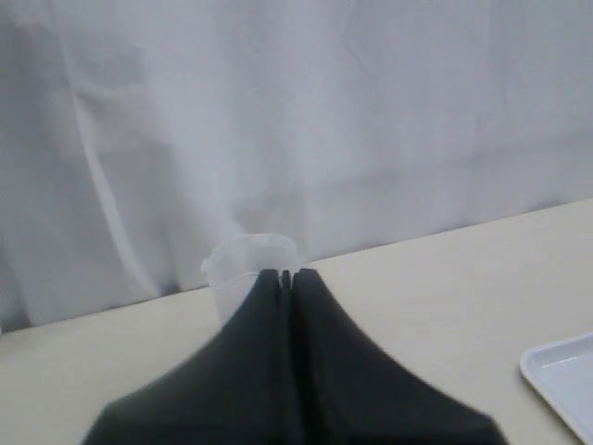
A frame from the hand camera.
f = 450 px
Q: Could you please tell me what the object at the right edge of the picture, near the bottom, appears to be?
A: It appears to be a shallow white tray, only partly in view.
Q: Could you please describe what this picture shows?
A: A dark gripper points toward a pale tabletop holding a whitish, translucent cup-like container and part of a white tray, with a pale fabric backdrop behind.
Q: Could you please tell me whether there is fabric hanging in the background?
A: Yes, pale fabric hangs in the background.
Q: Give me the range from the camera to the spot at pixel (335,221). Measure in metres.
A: 0.661 metres
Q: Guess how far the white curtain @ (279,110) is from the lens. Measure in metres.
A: 0.572 metres
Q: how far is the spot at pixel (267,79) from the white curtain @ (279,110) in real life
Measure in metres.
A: 0.042 metres
